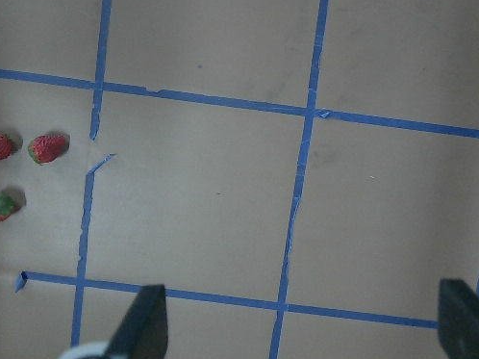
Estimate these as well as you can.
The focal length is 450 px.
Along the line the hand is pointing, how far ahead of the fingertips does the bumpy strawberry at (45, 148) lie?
331 mm
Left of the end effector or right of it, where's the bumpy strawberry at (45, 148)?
Left
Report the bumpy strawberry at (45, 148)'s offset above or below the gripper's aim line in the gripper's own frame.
Up: 4 mm
